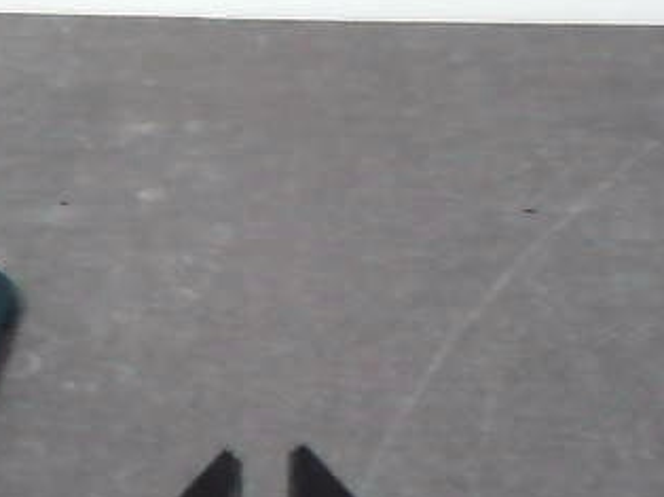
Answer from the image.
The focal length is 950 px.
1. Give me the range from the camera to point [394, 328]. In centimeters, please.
38.1 centimeters.
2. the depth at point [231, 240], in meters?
0.432 meters.
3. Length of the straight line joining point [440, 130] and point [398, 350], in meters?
0.214 meters.
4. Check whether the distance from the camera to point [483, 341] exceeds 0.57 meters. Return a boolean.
False
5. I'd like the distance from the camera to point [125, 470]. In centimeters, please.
30.4 centimeters.
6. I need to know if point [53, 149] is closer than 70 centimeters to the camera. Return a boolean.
True
